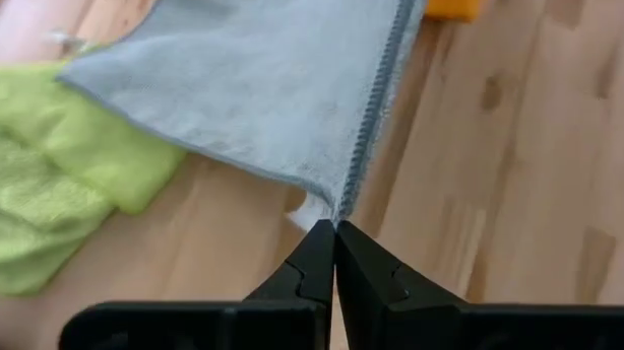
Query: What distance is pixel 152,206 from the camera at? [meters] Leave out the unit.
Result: 0.268
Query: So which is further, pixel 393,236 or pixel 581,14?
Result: pixel 581,14
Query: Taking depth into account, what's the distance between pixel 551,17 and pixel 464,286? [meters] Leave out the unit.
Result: 0.283
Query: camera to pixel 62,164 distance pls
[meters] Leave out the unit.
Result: 0.242
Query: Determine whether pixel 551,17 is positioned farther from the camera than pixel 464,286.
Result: Yes
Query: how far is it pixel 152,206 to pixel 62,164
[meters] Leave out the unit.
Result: 0.070
